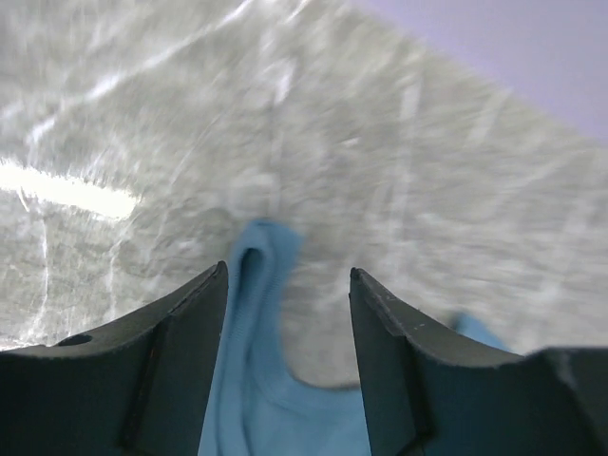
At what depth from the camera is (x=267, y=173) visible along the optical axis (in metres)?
0.244

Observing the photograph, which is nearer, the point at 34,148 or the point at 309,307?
the point at 34,148

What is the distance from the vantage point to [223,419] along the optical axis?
0.779 ft

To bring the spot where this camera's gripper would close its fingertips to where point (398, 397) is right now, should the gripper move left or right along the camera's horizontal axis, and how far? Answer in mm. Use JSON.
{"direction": "right", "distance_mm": 25}

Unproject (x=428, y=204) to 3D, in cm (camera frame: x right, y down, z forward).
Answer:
(9.9, -2.0, 29.1)

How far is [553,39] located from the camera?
10.94 inches

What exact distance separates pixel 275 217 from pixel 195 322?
14.6 centimetres

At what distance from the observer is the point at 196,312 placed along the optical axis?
0.348 feet

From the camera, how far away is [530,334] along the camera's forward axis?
0.337 meters

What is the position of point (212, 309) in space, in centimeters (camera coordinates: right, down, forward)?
(-3.0, 2.6, 12.3)

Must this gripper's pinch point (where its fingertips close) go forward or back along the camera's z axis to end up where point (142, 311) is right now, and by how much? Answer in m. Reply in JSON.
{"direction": "back", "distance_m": 0.055}

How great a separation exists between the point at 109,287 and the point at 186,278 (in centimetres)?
4.3

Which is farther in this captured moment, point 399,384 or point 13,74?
point 13,74

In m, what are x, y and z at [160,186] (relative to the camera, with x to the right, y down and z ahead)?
(-0.085, -0.026, 0.221)

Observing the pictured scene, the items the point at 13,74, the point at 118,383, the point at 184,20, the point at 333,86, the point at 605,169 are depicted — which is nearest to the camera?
the point at 118,383

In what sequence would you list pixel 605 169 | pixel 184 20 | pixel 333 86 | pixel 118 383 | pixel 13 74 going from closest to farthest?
1. pixel 118 383
2. pixel 13 74
3. pixel 184 20
4. pixel 333 86
5. pixel 605 169

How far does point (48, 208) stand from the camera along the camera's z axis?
0.201 m

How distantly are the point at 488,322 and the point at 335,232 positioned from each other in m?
0.167

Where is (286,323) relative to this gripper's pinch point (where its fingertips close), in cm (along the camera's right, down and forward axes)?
(-0.5, 4.6, 10.4)

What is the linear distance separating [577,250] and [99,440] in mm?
419

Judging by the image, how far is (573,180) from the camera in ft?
1.146

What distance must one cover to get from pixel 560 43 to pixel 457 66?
0.247 ft

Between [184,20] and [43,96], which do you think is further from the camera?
[184,20]

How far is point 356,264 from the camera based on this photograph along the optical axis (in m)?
0.270

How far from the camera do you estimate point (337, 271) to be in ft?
0.869

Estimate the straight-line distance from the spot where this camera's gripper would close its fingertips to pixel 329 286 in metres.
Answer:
0.118

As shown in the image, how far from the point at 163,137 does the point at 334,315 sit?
164 millimetres
